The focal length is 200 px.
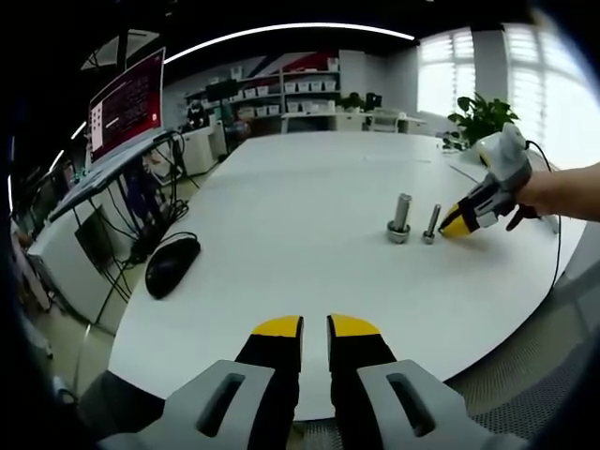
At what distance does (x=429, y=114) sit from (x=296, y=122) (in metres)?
2.888

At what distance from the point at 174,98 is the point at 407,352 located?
6687 millimetres

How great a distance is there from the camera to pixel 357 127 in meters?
2.711

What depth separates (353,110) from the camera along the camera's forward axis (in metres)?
2.951

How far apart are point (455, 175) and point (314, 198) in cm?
47.1

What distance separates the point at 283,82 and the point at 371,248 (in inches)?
213.36

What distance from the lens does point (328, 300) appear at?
0.200m

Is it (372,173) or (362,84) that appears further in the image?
(362,84)

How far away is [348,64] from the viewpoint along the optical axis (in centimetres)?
381.5

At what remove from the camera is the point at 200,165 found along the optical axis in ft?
9.857

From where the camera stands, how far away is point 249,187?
0.447m

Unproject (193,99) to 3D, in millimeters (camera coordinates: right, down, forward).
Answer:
(-3296, -3591, 3959)

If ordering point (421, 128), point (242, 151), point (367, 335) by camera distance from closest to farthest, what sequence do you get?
1. point (367, 335)
2. point (242, 151)
3. point (421, 128)

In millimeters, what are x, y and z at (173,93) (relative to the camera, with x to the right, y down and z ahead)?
(-3999, -3924, 3699)

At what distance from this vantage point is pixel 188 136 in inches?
104.54

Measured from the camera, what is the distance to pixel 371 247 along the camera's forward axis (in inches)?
10.24

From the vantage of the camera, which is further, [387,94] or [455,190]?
[387,94]

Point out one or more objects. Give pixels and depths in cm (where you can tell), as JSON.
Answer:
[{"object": "plant", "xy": [480, 112]}, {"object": "cable", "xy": [560, 246]}, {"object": "black computer mouse", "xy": [172, 263], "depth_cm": 21.7}, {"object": "thick stud", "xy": [400, 217], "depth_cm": 24.9}, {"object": "laptop", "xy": [122, 108]}, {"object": "thin stud", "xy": [431, 223], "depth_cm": 24.8}]
